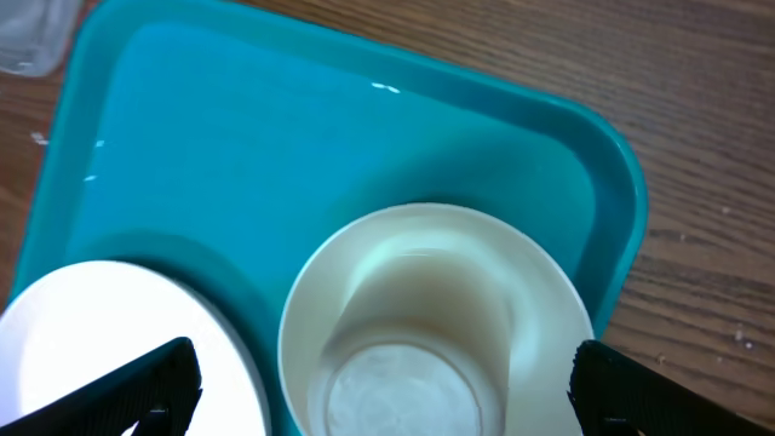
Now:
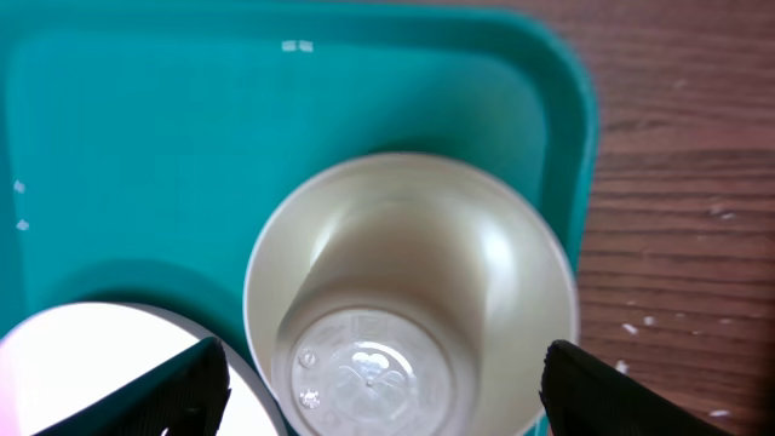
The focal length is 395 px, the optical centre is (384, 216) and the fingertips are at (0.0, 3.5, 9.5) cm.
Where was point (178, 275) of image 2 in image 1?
[212, 258]
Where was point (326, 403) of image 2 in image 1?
[353, 424]
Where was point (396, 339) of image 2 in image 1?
[428, 375]
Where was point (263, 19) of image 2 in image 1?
[357, 57]
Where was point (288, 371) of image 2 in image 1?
[329, 388]
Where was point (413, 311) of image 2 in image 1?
[445, 350]
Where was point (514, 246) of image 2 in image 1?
[542, 313]
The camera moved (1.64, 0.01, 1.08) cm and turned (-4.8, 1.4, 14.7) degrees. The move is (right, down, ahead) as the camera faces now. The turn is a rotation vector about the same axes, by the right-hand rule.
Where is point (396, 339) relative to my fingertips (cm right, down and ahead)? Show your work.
Same point in image 1: (428, 375)
Lens distortion: small
With the camera's turn undone = (428, 375) rotated by (4.8, -1.4, -14.7) degrees = (451, 323)
Shift in x = 451 - 396 = 55 px
Pixels from centre = 451 - 384 = 67 px
Depth = (focal length × move right - pixels from centre × move ahead) / shift = (395 × 1.64 - 67 × 1.08) / 55 = (647.8 - 72.36) / 55 = 575.44 / 55 = 10.5 cm
Right of the camera = (x - centre x) × depth / focal length = (396 - 384) × 10.5 / 395 = 0.3 cm
Down from the camera = (y - centre y) × depth / focal length = (339 - 216) × 10.5 / 395 = 3.3 cm
From the fingertips = (right, down, depth) - fingertips = (0.3, 3.3, 10.5) - (0.0, 3.5, 9.5) = (0.3, -0.2, 1.0) cm
Between the fingers? maybe
